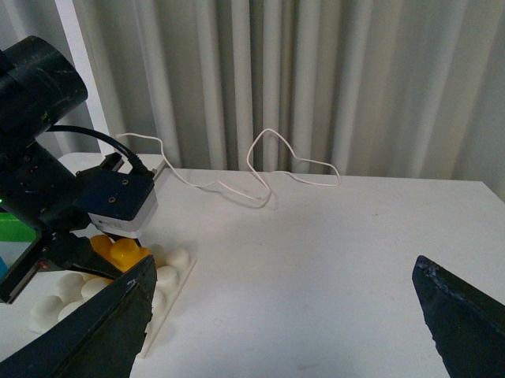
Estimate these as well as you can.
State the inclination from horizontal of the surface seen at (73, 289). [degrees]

around 24 degrees

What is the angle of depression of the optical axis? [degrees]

around 31 degrees

